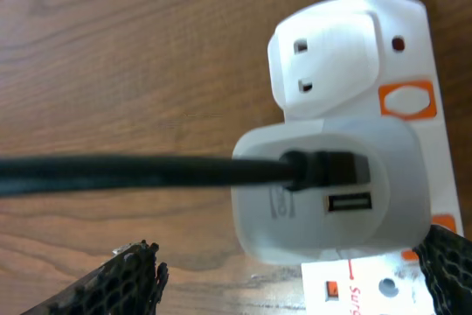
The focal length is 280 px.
closest to end effector among the power strip and the small white adapter @ (328, 223) ... The small white adapter
